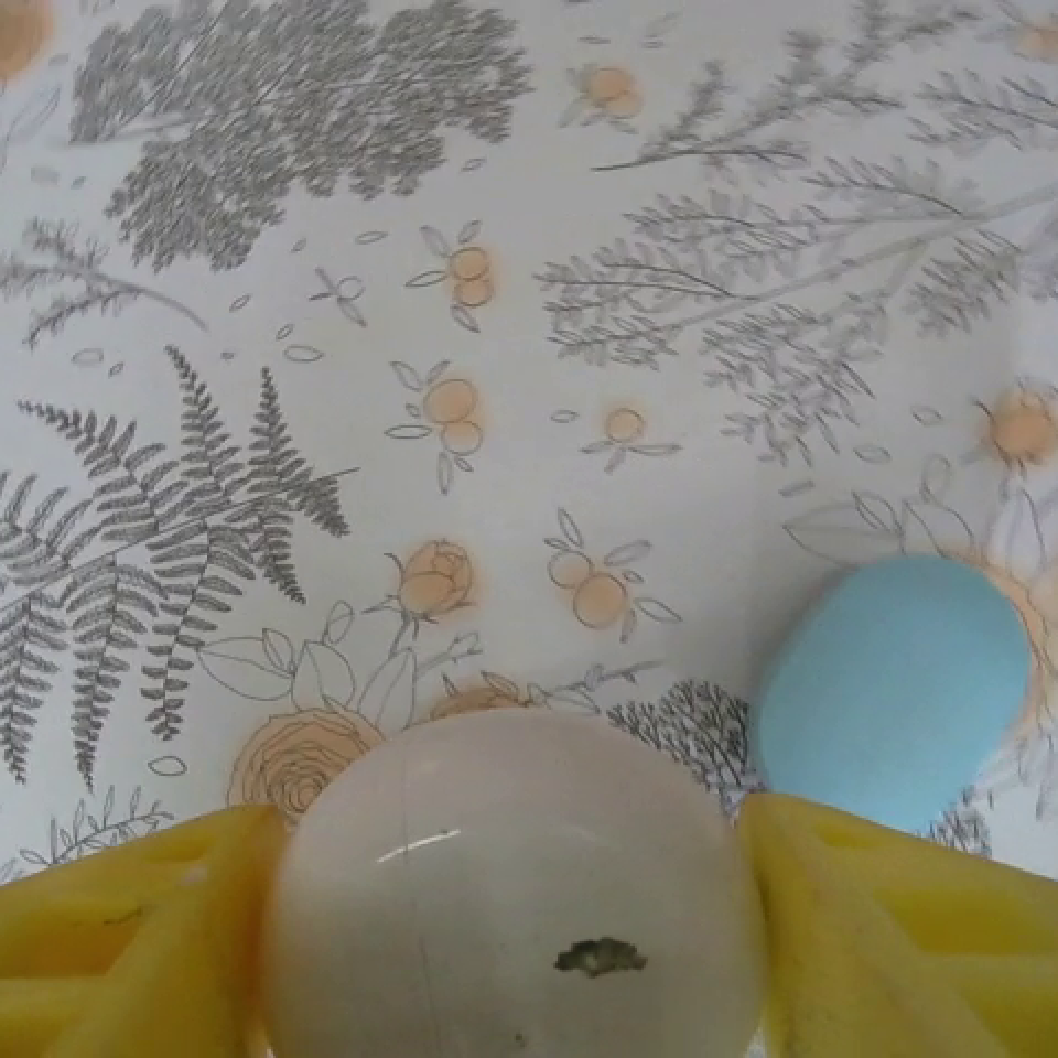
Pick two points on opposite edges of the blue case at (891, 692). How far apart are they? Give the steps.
True size ≈ 4.3 cm
Endpoints: (800, 624), (987, 764)
Apparent size = √((987 - 800)² + (764 - 624)²) = 234 px
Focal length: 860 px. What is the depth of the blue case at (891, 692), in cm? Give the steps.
Distance = focal length × true size / apparent size = 860 × 4.3 / 234 = 15.8 cm
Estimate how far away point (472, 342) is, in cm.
21.6
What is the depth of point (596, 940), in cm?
7.2
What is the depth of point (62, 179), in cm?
24.1
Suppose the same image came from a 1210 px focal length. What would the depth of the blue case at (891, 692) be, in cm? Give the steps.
Distance = focal length × true size / apparent size = 1210 × 4.3 / 234 = 22.2 cm
